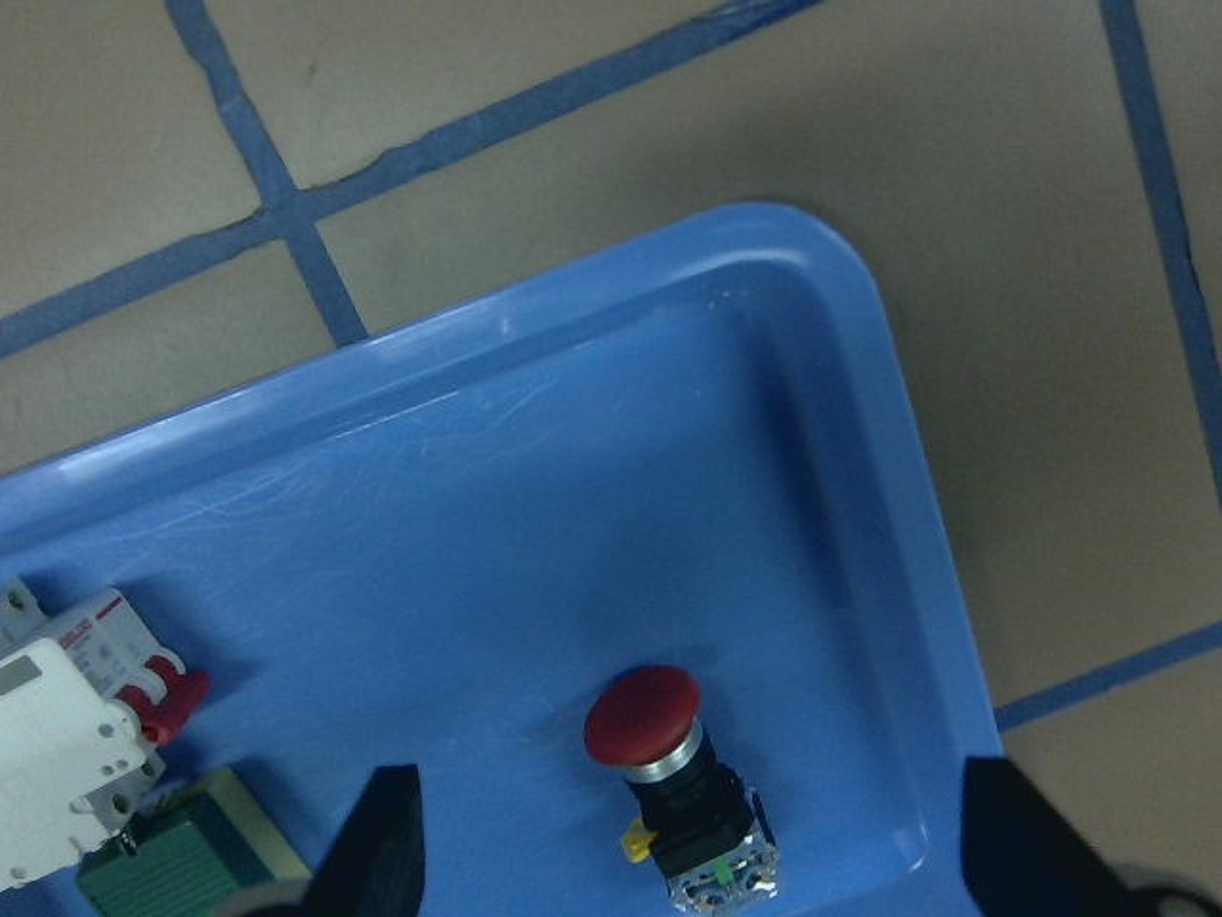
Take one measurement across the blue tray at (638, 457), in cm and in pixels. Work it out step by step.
Physical size ≈ 24.9 cm
Edge pixels: (168, 755), (941, 534)
Size in pixels = √((941 - 168)² + (755 - 534)²) = 804 px
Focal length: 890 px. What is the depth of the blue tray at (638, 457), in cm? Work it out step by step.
Distance = focal length × physical size / size in pixels = 890 × 24.9 / 804 = 27.6 cm
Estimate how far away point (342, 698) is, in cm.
28.5
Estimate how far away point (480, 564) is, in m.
0.277
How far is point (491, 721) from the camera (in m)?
0.291
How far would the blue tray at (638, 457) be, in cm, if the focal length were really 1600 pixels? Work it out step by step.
Distance = focal length × physical size / size in pixels = 1600 × 24.9 / 804 = 49.6 cm
